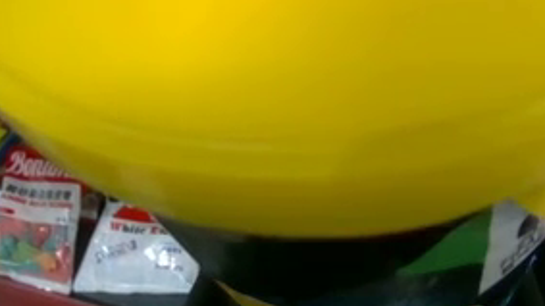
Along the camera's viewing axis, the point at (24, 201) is 73.1 centimeters out.
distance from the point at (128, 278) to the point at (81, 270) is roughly 5.4 centimeters
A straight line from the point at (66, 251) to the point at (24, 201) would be 8.0 centimeters long.
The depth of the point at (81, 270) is 69.4 centimeters.
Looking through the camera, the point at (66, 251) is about 70.3 centimeters away.
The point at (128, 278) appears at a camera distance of 67.9 centimeters.
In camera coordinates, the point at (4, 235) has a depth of 72.1 centimeters.
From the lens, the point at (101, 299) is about 68.1 centimeters away.
